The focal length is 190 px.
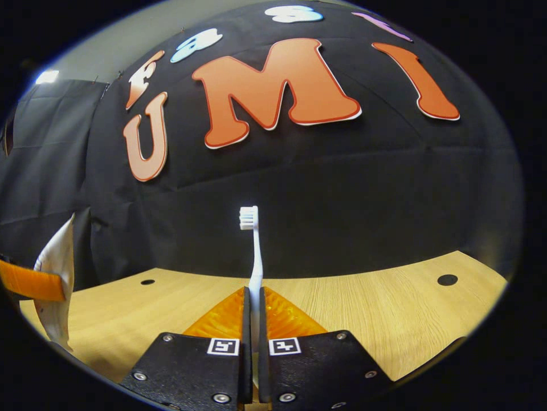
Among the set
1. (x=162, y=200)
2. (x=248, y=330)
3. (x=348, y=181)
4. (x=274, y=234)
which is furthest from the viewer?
(x=162, y=200)

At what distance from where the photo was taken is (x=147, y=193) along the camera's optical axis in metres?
0.554

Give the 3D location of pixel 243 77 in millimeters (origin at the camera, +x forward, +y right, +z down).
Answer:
(345, -61, -364)

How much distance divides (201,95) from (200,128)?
0.398ft

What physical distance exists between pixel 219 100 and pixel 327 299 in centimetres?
58.1

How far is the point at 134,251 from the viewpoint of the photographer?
632 millimetres

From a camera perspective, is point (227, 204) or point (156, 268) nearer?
point (227, 204)

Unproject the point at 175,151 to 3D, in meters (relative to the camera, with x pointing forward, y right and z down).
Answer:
(0.464, -0.284, -0.186)

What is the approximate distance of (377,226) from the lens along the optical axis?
14.28 inches

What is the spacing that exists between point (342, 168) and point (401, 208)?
0.171 metres

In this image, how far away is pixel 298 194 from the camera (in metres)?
0.400

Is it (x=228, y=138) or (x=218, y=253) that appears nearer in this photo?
(x=228, y=138)

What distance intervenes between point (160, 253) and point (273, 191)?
55.8 cm

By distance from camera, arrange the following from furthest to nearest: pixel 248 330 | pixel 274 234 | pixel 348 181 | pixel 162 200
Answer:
pixel 162 200
pixel 274 234
pixel 348 181
pixel 248 330

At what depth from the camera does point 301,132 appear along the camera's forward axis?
1.172 ft

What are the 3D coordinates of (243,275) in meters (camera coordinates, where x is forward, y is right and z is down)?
(0.499, -0.085, 0.234)

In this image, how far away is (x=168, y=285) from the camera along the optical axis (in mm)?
446

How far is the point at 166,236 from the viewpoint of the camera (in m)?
0.572

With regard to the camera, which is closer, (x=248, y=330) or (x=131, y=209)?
(x=248, y=330)

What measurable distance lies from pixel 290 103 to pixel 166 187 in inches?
18.05

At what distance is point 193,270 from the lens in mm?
570

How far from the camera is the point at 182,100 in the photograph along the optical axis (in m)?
0.412

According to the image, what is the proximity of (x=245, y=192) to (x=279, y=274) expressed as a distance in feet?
0.875
